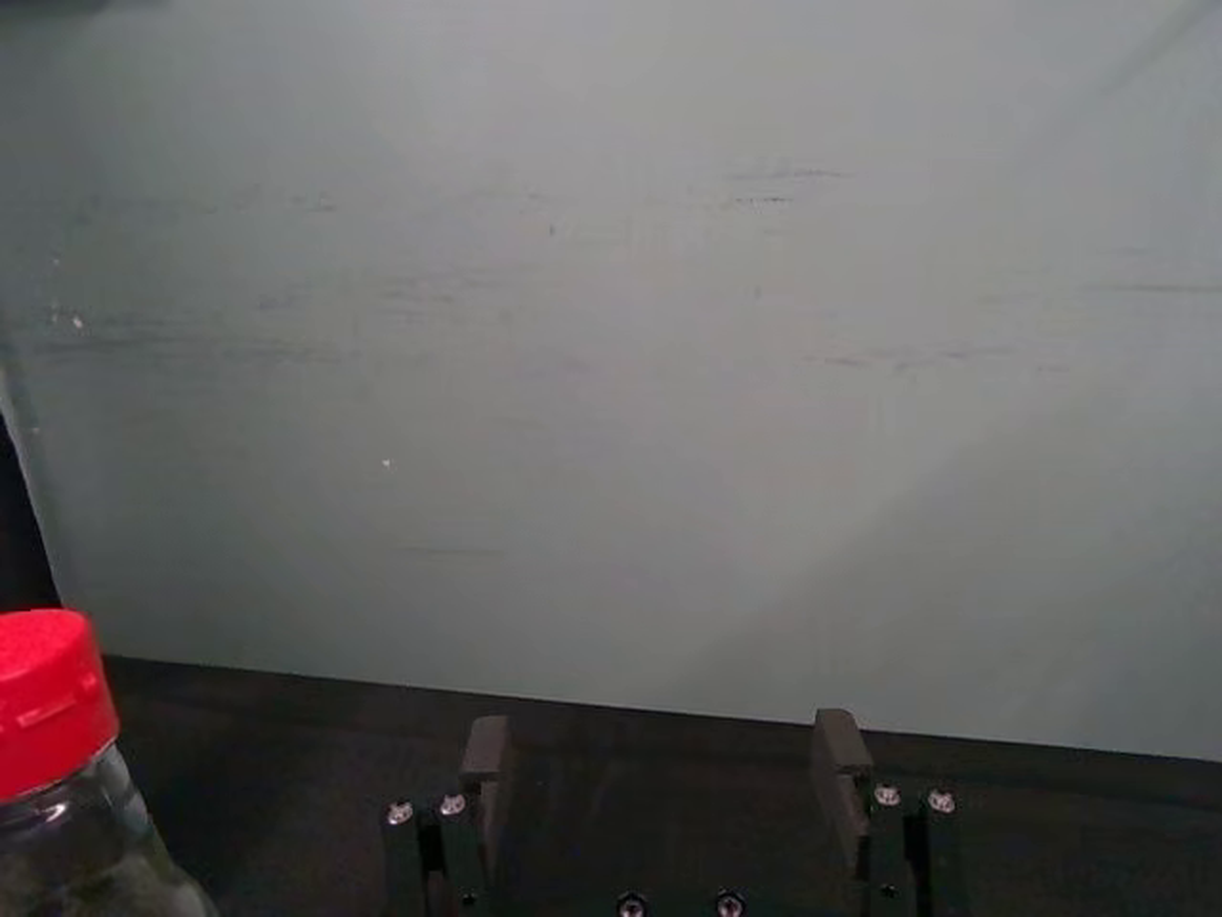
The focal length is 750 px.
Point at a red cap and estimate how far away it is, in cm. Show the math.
Location: (58, 711)
Edges: (59, 610), (59, 780)
Size in pixels = 780 − 610 = 170 px
True size ≈ 2.9 cm
Depth = focal length × true size ÷ size in pixels = 750 × 2.9 ÷ 170 = 12.8 cm
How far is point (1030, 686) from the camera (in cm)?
65.5
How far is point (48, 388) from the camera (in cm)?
76.7
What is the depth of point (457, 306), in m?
0.653
